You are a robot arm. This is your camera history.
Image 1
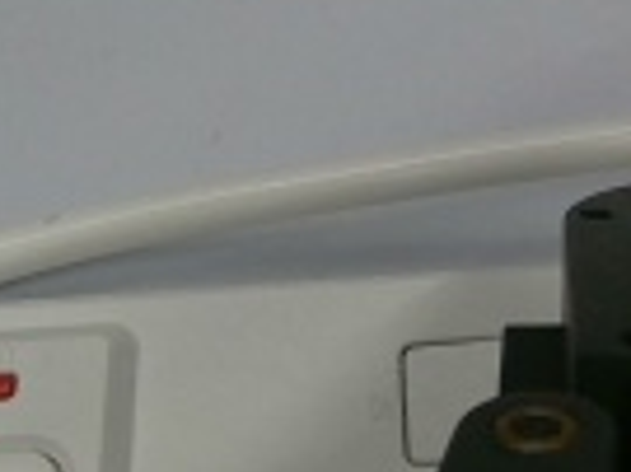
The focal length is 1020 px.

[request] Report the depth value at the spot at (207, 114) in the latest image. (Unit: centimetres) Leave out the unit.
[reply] 16.4
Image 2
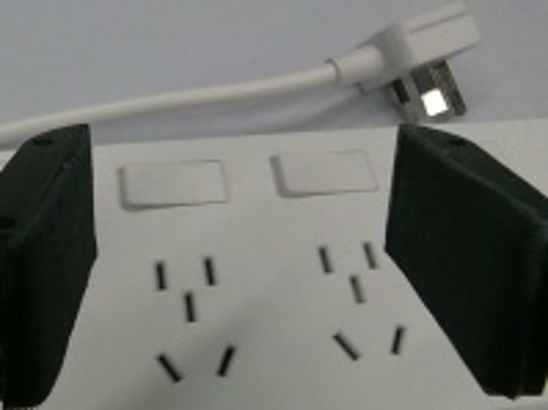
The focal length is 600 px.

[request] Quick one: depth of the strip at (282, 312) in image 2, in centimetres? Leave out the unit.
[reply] 15.4
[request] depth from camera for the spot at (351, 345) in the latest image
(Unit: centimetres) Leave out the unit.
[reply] 15.4
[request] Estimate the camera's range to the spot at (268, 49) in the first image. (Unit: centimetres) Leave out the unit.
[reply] 16.8
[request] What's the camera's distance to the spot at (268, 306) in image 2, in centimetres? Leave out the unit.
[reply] 15.5
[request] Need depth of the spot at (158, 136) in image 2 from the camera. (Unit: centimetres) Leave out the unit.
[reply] 20.3
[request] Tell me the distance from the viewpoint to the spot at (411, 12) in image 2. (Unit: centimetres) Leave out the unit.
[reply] 25.4
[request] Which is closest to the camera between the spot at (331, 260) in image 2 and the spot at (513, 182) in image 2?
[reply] spot at (513, 182) in image 2
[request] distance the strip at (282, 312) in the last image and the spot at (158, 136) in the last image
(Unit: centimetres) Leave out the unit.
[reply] 8.2
